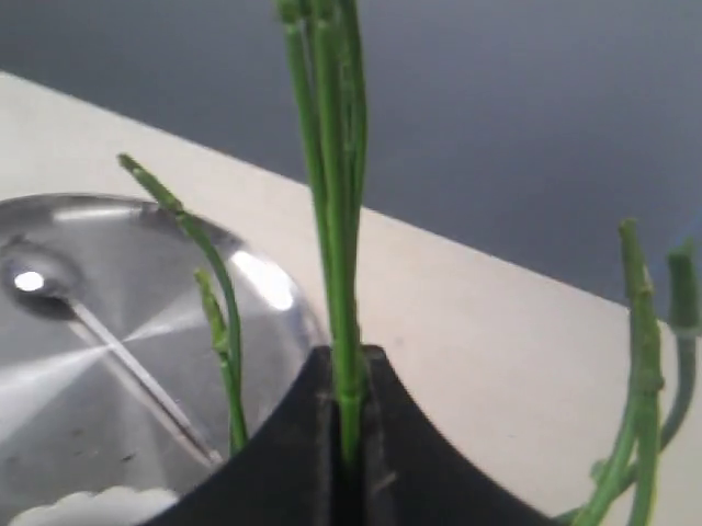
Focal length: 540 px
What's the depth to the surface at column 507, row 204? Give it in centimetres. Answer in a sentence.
The depth is 73.3 cm.
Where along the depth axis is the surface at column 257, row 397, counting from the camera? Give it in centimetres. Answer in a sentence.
It's roughly 34.1 cm from the lens.
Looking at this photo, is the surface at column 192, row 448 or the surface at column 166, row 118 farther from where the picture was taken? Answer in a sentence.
The surface at column 166, row 118 is further away.
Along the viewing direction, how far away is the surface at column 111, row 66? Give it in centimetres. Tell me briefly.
About 74.5 cm from the camera.
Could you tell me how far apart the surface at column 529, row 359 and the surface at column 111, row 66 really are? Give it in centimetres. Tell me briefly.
Best guess: 65.0 cm.
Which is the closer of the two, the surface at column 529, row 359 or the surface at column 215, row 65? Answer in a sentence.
The surface at column 529, row 359 is closer.
